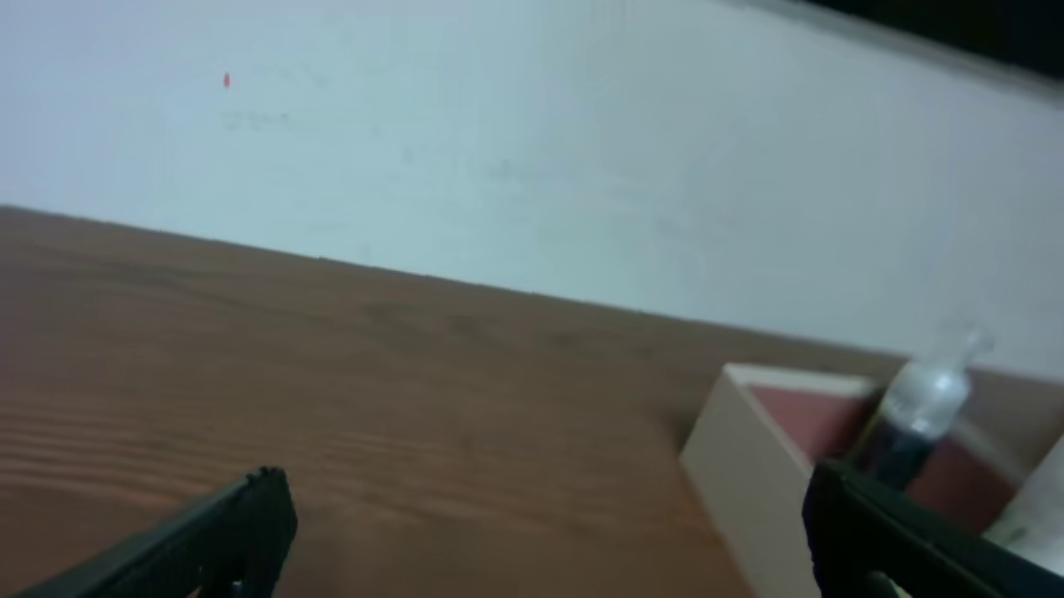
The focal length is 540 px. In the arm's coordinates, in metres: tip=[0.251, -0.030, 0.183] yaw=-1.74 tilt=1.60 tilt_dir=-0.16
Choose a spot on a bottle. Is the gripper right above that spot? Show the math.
Bottle: pixel (915, 407)
Spot straight below the gripper: below the image
Error right in the image ≈ 0.298 m
Error up in the image ≈ 0.244 m
Image right, in the arm's axes = (cos(yaw), sin(yaw)) = (cos(-1.74), sin(-1.74)) = (-0.168, -0.986)
Image up, in the arm's axes = (-sin(yaw), cos(yaw)) = (0.986, -0.168)
Move = error right × image right + error up × image up = 0.298 × (-0.168, -0.986) + 0.244 × (0.986, -0.168) = (0.191, -0.335) m
Goal = tip + move = (0.251, -0.030) + (0.191, -0.335) = (0.442, -0.365) m
Length of the move = √(0.191² + (-0.335)²) = 0.386 m
Lined up (within 0.02 m)? 0.386 ≥ 0.02, so no
